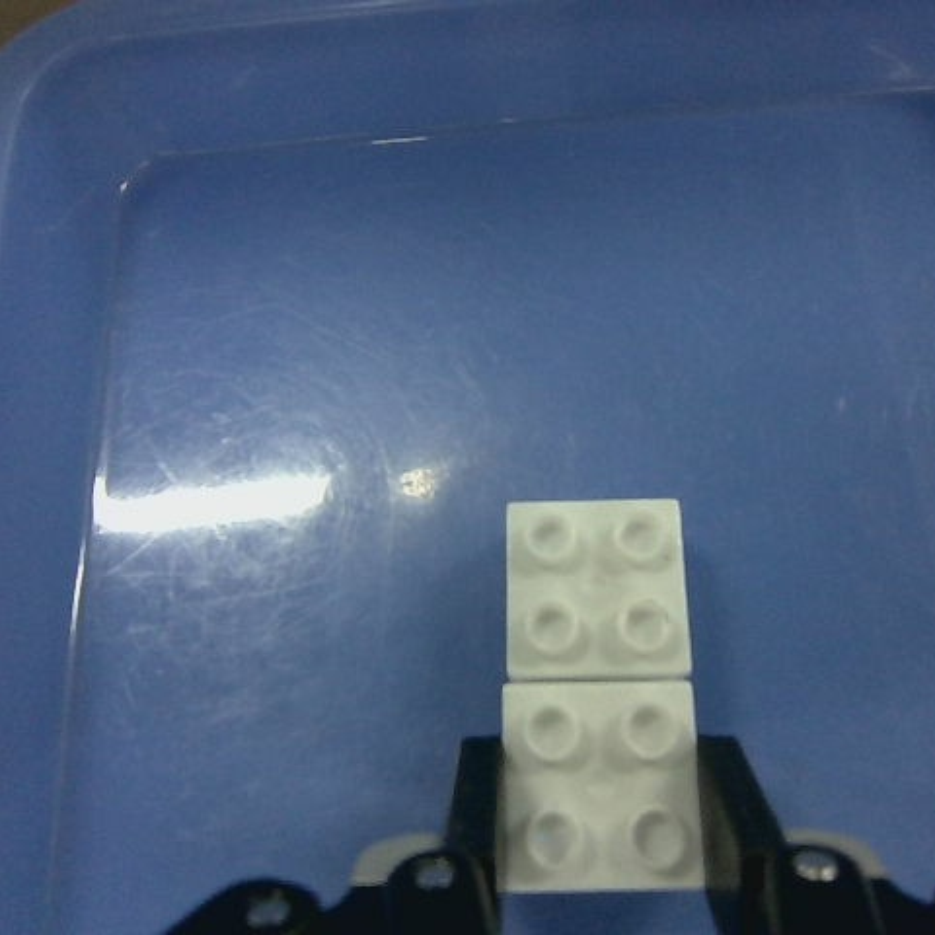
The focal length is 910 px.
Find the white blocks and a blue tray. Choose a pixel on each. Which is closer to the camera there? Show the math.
White blocks: pixel (598, 587), depth ≈ 16.0 cm
Blue tray: pixel (24, 390), depth ≈ 18.3 cm
Depths: 16.0 < 18.3
Closer: white blocks
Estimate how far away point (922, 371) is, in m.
0.197
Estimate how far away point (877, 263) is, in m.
0.208
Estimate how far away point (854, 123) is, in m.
0.223
